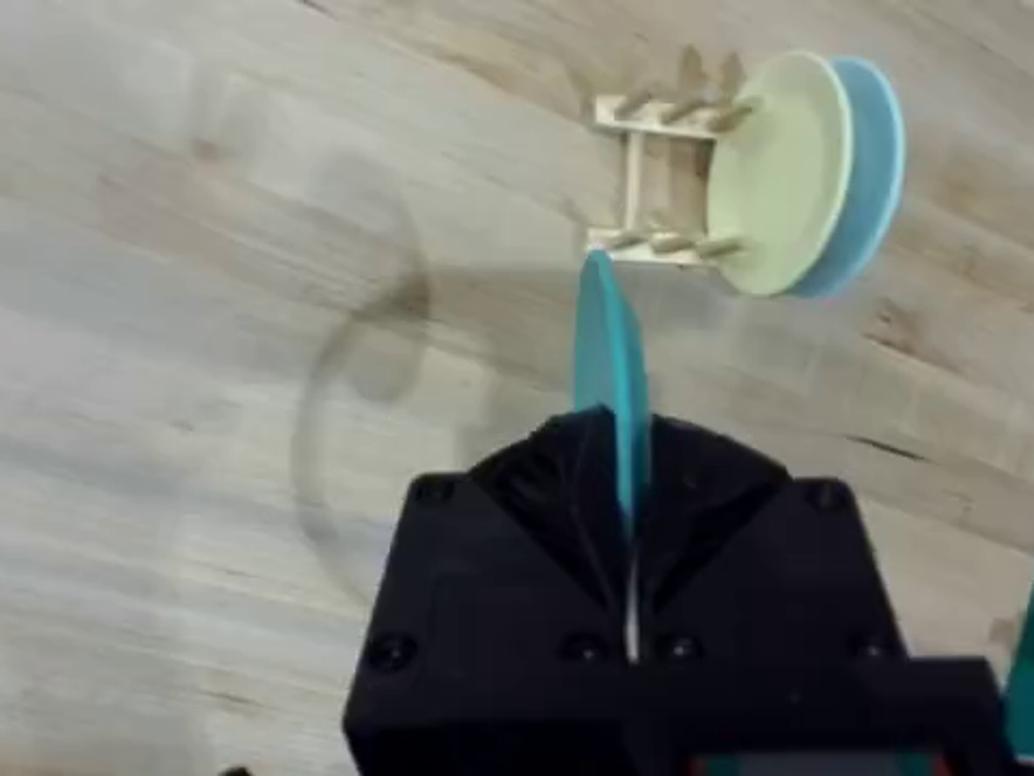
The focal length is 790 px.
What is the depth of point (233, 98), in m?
0.370
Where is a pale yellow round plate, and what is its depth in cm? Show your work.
Position in the image: (783, 158)
Opposite edges: (755, 294), (803, 53)
Apparent span = sqrt((803 - 755)^2 + (294 - 53)^2) = 246 px
True span ≈ 11.1 cm
Distance from the camera = focal length * true span / apparent span = 790 * 11.1 / 246 = 35.6 cm
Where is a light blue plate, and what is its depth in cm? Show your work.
Position in the image: (879, 128)
Opposite edges: (837, 291), (876, 71)
Apparent span = sqrt((876 - 837)^2 + (291 - 71)^2) = 223 px
True span ≈ 9.8 cm
Distance from the camera = focal length * true span / apparent span = 790 * 9.8 / 223 = 34.7 cm
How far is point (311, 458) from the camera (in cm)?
39.4
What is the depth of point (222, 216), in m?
0.373
